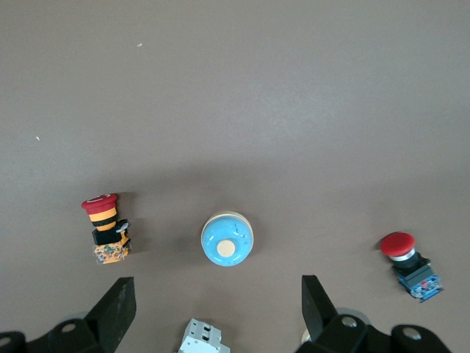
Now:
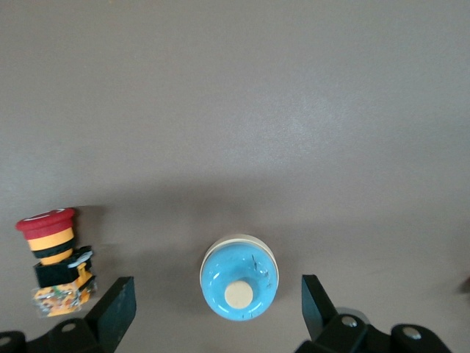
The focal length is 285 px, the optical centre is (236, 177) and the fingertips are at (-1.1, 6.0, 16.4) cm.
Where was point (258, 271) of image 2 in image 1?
[238, 234]
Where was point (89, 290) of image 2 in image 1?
[127, 248]
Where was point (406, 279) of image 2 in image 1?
[338, 241]
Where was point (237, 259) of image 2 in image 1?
[225, 226]
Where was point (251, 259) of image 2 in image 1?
[234, 227]
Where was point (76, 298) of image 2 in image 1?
[121, 252]
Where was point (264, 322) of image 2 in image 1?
[243, 267]
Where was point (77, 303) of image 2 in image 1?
[122, 255]
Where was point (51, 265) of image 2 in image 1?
[104, 231]
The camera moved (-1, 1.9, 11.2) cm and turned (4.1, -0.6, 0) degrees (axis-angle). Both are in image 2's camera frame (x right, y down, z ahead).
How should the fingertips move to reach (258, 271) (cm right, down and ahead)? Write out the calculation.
In image 1: (238, 234)
Lens distortion: small
Corrected for the turn = (238, 234) rotated by (-4.1, 0.6, 0) degrees = (241, 256)
Disparity in x = 241 - 258 = -17 px
Pixels from centre = 241 - 236 = 5 px
Depth = (focal length * move right - pixels from centre * move ahead) / disparity = (285 * (-1) - 5 * 11.2) / (-17) = (-285 - 56) / (-17) = -341 / (-17) = 20.1 cm
Right of the camera = (x - centre x) * depth / focal length = (258 - 236) * 20.1 / 285 = 1.6 cm
Down from the camera = (y - centre y) * depth / focal length = (271 - 177) * 20.1 / 285 = 6.6 cm
From the fingertips = (right, down, depth) - fingertips = (1.6, 6.6, 20.1) - (-1.1, 6.0, 16.4) = (2.7, 0.6, 3.7) cm
Would closing now pinch that exact spot? no
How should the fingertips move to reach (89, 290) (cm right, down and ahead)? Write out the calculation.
In image 1: (127, 248)
Lens distortion: small
Corrected for the turn = (127, 248) rotated by (-4.1, 0.6, 0) degrees = (128, 270)
Disparity in x = 128 - 89 = 39 px
Pixels from centre = 128 - 236 = -108 px
Depth = (focal length * move right - pixels from centre * move ahead) / disparity = (285 * (-1) - (-108) * 11.2) / 39 = (-285 - (-1209.6)) / 39 = 924.6 / 39 = 23.7 cm
Right of the camera = (x - centre x) * depth / focal length = (89 - 236) * 23.7 / 285 = -12.2 cm
Down from the camera = (y - centre y) * depth / focal length = (290 - 177) * 23.7 / 285 = 9.4 cm
From the fingertips = (right, down, depth) - fingertips = (-12.2, 9.4, 23.7) - (-1.1, 6.0, 16.4) = (-11.1, 3.4, 7.3) cm
Would closing now pinch that exact spot? no
